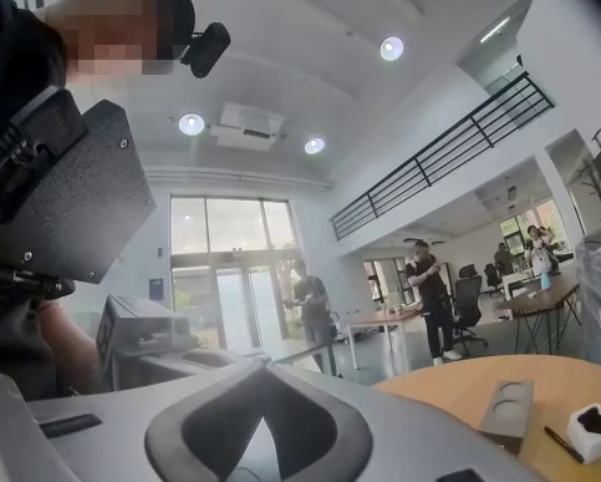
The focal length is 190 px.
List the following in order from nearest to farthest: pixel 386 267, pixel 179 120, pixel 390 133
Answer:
pixel 179 120
pixel 390 133
pixel 386 267

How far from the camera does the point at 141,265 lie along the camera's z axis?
10.858ft

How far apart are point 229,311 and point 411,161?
234.51 inches

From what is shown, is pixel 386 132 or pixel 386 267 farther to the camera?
pixel 386 267

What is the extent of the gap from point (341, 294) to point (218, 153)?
18.736 ft

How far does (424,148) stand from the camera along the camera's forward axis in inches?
160.02

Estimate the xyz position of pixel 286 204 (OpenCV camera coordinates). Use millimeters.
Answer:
(-462, -1275, 6611)

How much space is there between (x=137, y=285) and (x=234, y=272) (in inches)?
97.33

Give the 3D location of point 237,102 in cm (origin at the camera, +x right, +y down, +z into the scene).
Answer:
(-137.0, -337.8, 390.0)

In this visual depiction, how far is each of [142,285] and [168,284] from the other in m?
0.609

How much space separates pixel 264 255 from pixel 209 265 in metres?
1.645

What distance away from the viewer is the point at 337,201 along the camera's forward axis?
6.667m

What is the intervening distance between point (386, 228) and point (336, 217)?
2022 mm

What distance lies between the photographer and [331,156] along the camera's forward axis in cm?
636.1

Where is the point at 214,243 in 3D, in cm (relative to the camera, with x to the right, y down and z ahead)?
(-232.9, 3.0, 477.3)

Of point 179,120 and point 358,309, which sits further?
point 358,309

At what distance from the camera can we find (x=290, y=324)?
5049 mm

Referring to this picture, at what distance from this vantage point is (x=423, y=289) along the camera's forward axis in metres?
2.497

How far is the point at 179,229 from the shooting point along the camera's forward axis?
14.295 ft

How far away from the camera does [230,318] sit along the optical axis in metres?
4.271

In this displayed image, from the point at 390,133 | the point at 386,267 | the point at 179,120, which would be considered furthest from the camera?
the point at 386,267

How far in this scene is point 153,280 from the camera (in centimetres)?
336.8
